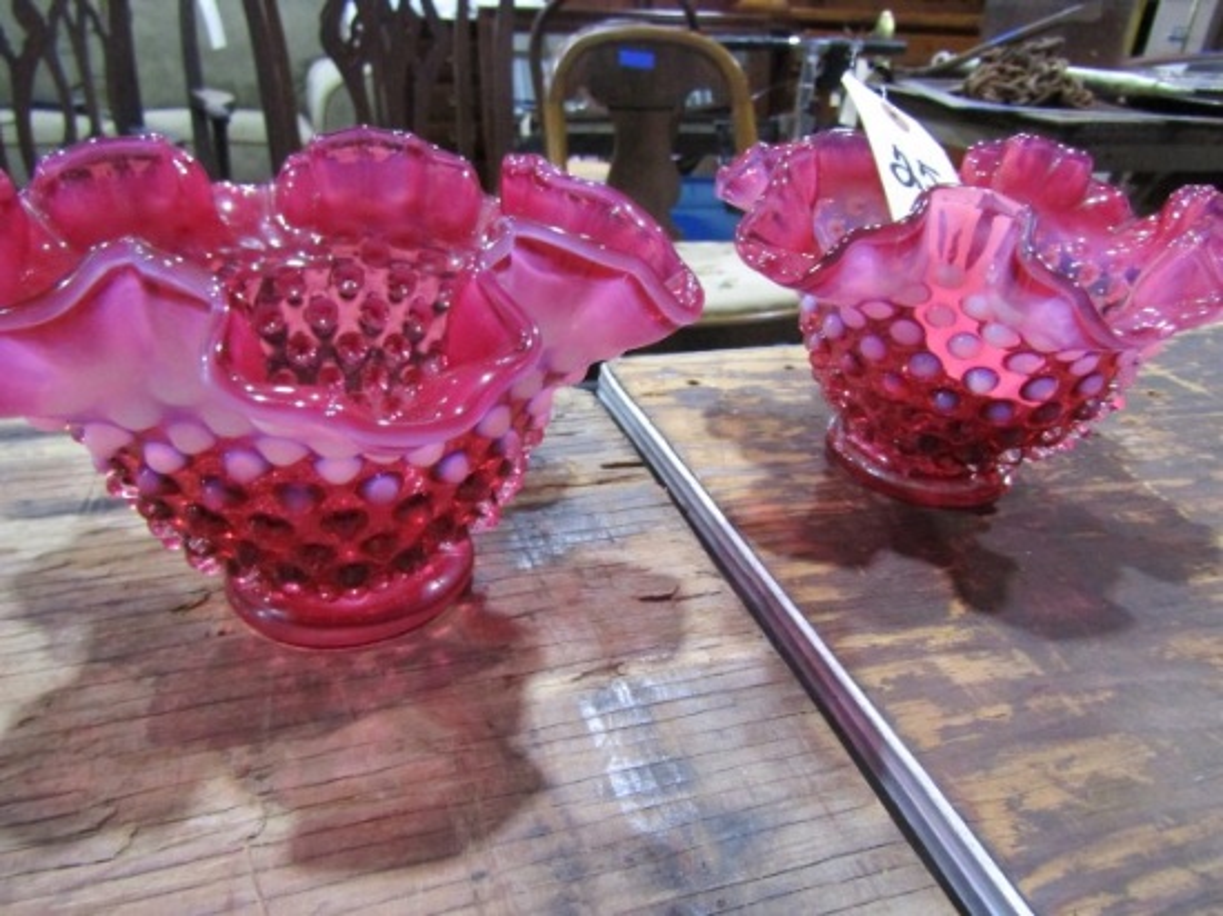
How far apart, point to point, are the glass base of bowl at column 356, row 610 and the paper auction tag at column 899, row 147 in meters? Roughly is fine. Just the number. 0.24
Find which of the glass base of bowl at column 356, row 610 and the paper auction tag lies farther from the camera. paper auction tag
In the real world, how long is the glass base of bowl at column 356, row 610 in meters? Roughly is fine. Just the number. 0.06
